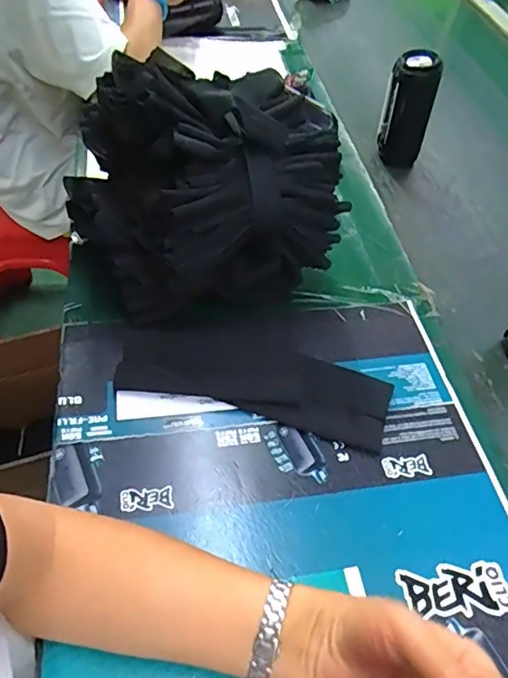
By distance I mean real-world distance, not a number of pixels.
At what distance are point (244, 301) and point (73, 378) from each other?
179mm

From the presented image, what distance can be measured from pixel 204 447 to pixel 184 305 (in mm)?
141

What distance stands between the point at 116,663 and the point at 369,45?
3.699ft

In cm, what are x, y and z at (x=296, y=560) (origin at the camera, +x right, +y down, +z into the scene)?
(3.3, 17.2, 41.5)

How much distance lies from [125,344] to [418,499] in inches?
11.82

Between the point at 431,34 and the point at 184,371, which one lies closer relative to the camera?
the point at 184,371

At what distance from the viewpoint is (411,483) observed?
1.516ft

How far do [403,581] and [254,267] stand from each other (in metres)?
0.297

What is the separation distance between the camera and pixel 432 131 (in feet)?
2.679

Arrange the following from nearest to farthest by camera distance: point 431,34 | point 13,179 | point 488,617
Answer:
point 488,617, point 13,179, point 431,34

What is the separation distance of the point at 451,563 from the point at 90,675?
0.277 m

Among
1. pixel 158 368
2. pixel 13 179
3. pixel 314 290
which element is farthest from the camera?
pixel 13 179

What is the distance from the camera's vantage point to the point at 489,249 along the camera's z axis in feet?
2.227

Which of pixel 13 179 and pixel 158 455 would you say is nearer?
pixel 158 455

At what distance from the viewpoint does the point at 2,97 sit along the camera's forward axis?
0.808 m

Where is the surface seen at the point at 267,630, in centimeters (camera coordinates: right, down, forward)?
(0.8, 17.8, 32.7)

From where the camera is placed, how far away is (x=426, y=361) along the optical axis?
1.784 ft

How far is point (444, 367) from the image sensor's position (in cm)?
54.4

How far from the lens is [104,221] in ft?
1.701

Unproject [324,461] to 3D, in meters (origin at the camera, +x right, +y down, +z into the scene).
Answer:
(0.062, 0.107, 0.469)

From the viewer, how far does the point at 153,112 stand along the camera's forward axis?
0.432 metres

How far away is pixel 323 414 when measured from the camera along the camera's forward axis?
0.491 metres

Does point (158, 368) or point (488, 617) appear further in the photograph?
point (158, 368)
